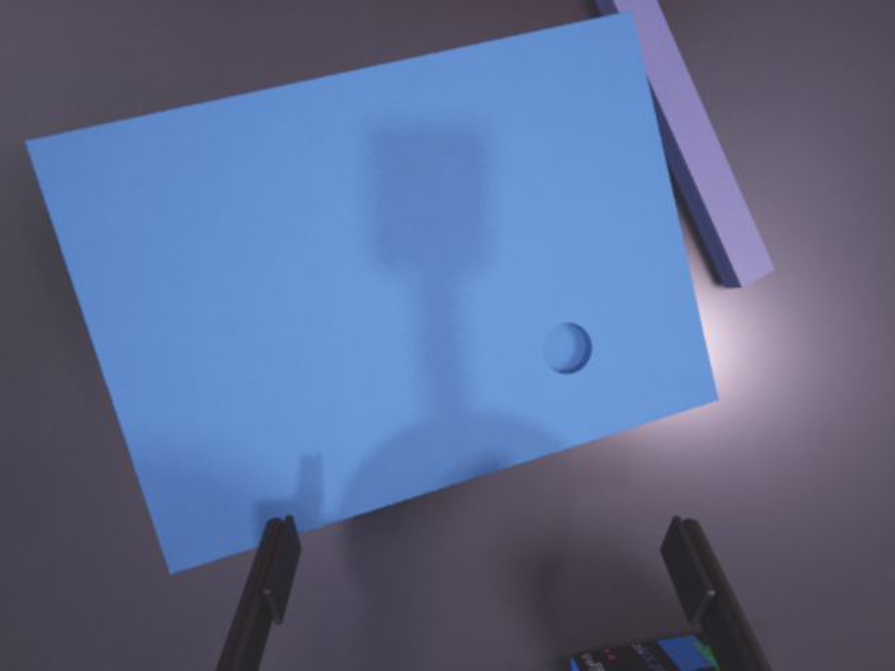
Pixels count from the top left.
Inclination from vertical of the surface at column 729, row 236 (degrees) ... 89 degrees
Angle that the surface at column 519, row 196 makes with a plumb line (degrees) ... 90 degrees
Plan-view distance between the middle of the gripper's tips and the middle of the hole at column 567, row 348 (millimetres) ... 58 mm
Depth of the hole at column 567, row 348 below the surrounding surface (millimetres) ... 6 mm
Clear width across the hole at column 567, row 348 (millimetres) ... 18 mm
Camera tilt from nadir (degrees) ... 9 degrees
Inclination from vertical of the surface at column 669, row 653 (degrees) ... 0 degrees
